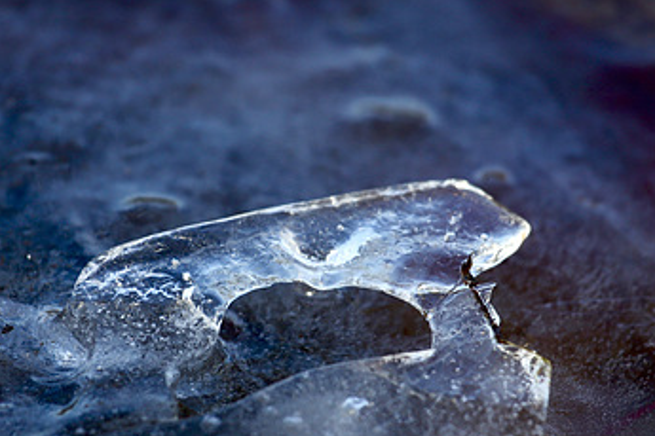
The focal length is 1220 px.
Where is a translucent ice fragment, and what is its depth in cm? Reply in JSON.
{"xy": [283, 249], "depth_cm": 25.0}
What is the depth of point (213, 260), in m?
0.247
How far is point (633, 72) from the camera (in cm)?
34.4
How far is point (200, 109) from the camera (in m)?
0.320
